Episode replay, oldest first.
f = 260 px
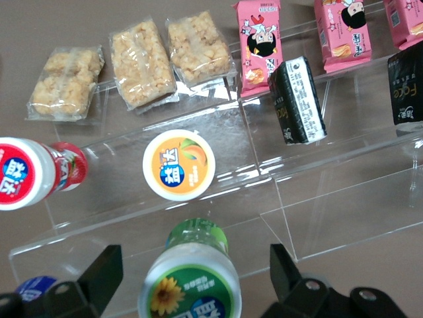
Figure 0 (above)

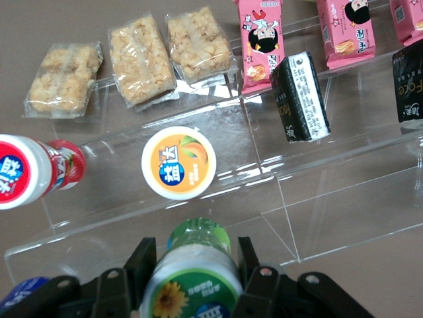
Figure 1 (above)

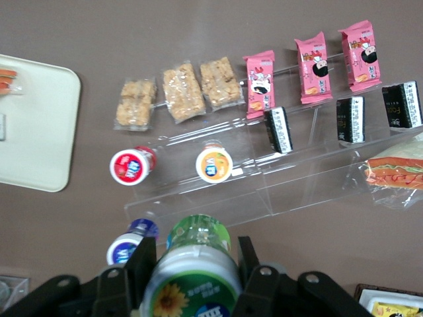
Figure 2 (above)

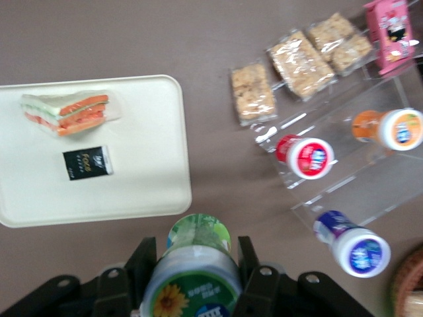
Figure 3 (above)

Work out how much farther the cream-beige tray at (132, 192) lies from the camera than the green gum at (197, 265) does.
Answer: roughly 376 mm
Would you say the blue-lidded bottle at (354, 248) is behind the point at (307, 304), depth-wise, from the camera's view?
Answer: yes
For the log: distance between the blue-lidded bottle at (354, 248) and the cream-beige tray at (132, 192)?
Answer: roughly 387 mm
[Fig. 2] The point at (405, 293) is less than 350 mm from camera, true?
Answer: no
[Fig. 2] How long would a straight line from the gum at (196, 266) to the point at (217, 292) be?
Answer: roughly 16 mm
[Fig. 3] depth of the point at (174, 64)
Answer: roughly 467 mm
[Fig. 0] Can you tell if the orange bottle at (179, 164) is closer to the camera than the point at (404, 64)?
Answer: yes
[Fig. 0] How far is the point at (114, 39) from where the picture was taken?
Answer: roughly 333 mm
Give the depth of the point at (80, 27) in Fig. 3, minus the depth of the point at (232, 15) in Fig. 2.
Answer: -69 mm
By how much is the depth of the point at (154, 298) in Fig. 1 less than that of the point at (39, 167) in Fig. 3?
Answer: 363 mm
